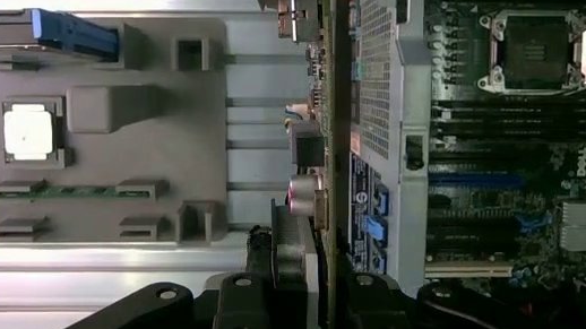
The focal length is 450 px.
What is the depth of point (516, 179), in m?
0.404
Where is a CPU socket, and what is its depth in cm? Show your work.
Location: (535, 55)
Endpoints: (490, 51), (580, 54)
Span in the image = √((580 - 490)² + (54 - 51)²) = 90 px
Real span ≈ 8.2 cm
Depth = focal length · real span / span in the image = 450 · 8.2 / 90 = 41.0 cm
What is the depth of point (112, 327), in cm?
8.5
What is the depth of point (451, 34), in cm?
39.4
